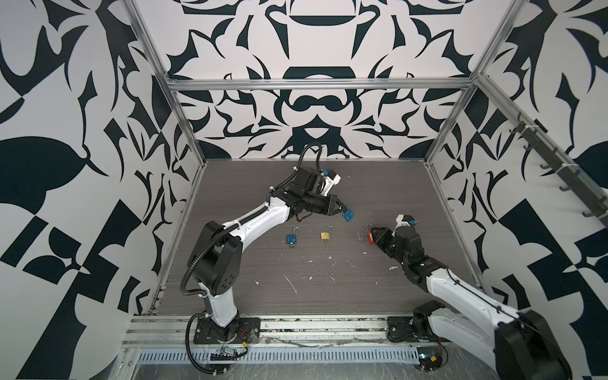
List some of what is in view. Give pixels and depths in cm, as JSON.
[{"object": "black hook rack", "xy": [598, 204], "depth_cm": 51.2}, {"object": "aluminium frame horizontal bar", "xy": [459, 83], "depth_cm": 96.5}, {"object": "white slotted cable duct", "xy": [281, 355], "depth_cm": 71.6}]
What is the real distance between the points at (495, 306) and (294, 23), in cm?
94.0
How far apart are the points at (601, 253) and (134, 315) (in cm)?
128.3
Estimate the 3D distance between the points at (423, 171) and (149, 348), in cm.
132.4
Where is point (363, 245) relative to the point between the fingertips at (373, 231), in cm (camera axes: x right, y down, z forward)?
-1.9, 6.8, 6.3
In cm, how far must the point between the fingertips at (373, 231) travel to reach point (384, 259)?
12.8
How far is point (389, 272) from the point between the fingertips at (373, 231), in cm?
16.3
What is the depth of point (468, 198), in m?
1.000
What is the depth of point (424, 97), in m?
1.029
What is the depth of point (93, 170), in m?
0.635
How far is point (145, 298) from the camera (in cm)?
83.6
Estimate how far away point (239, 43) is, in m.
0.853
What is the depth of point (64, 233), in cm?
55.5
